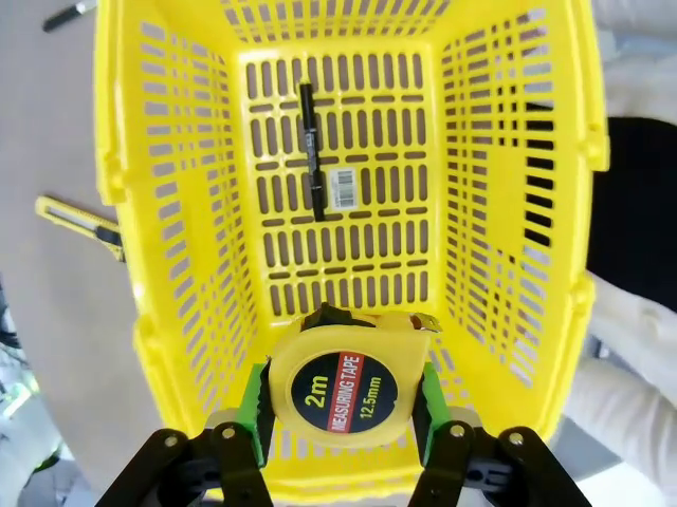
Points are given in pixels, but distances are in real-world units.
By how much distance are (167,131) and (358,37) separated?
19.5 cm

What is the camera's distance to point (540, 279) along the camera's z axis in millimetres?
227

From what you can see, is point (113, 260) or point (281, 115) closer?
point (281, 115)

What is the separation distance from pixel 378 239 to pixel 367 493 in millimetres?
228

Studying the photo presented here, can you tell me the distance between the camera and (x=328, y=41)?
30.3 centimetres

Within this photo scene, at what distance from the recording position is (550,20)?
16.7 cm

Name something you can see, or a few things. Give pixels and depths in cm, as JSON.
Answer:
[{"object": "small barcode label", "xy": [346, 190], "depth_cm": 35.1}, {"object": "tape measure", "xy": [344, 390], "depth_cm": 12.3}, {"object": "slim black pen", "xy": [312, 153], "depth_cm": 32.8}]

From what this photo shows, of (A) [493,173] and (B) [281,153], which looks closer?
(A) [493,173]

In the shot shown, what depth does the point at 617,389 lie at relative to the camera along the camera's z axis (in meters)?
0.335

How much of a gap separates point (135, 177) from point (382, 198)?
0.238 metres

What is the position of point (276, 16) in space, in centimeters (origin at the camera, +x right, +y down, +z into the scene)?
(-4.6, -18.4, 24.4)

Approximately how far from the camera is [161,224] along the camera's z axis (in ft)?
0.640

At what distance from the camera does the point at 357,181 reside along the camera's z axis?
34.8 cm

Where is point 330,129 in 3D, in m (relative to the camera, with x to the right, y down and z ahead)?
(-0.007, -0.122, 0.336)

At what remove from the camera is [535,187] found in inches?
8.67

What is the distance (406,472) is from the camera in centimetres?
23.3

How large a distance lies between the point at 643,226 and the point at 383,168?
0.240 metres
